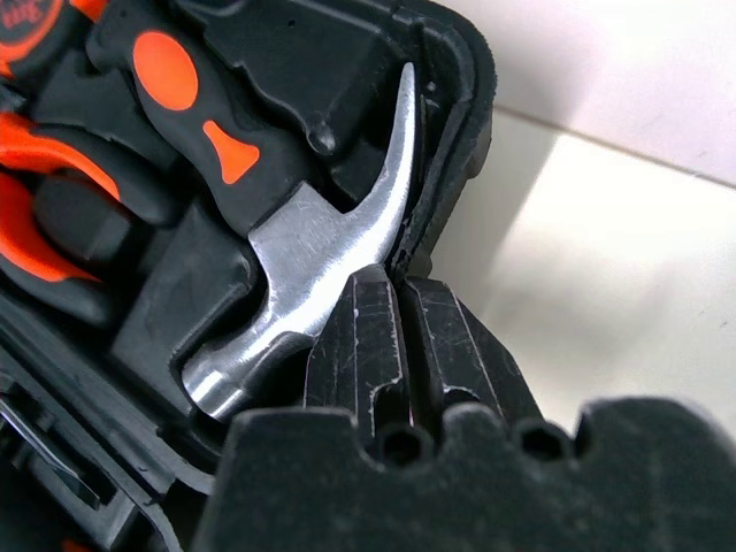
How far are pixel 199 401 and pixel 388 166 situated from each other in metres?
0.080

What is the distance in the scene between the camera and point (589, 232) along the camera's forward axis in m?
0.119

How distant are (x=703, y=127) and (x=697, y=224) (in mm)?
27

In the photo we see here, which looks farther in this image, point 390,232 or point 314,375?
point 390,232

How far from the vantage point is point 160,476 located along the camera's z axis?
125 millimetres

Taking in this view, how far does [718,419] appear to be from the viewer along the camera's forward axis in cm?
9.7

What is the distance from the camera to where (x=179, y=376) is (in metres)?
0.127

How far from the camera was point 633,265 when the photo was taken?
114mm

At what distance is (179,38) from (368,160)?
71 millimetres

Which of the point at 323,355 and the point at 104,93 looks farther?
the point at 104,93

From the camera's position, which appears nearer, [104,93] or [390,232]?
[390,232]

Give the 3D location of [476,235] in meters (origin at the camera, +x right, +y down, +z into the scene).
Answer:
(0.031, -0.010, 0.124)

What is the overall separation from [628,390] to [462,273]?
0.159 feet

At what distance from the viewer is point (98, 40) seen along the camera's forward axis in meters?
0.150

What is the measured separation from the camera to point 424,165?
0.391 feet

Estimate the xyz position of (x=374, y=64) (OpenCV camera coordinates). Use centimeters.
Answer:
(0.3, -5.7, 12.6)

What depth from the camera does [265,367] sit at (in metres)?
0.118

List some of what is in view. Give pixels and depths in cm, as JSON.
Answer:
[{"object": "hammer", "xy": [312, 254], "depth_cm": 11.7}]
